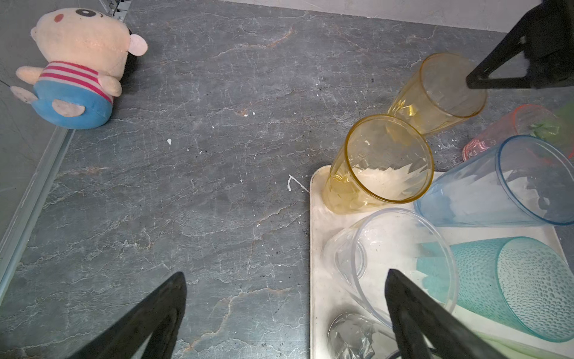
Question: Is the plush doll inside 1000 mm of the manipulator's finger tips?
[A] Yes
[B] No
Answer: [A]

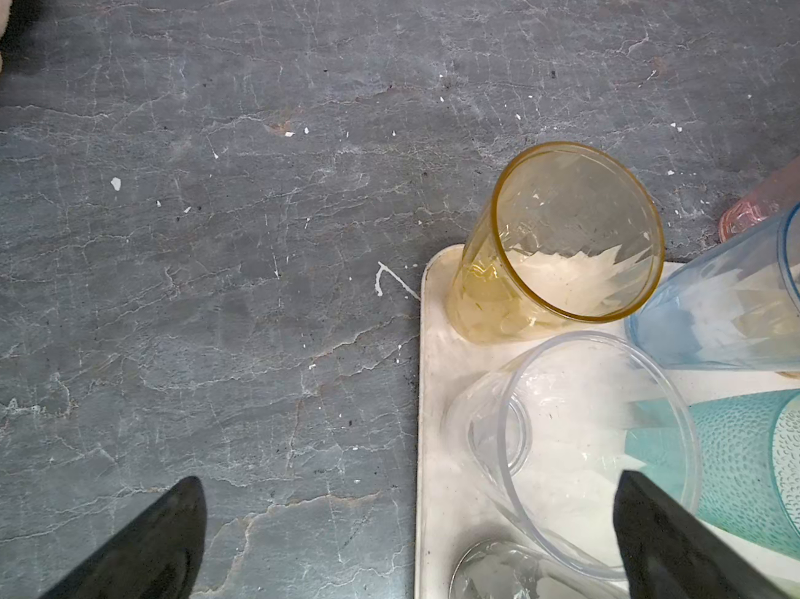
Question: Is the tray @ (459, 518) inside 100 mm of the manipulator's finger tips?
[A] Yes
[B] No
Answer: [B]

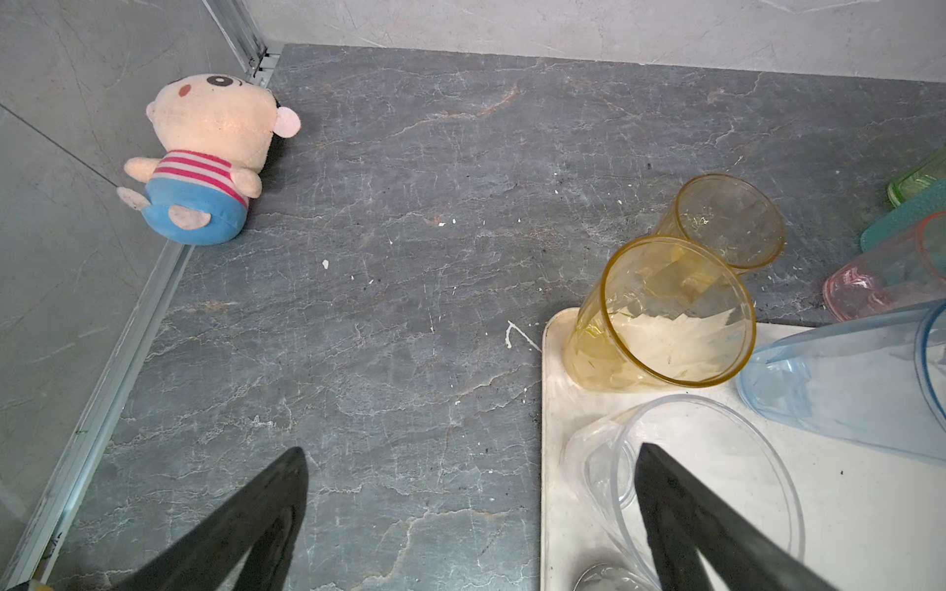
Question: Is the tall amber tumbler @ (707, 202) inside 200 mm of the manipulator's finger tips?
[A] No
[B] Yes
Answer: [A]

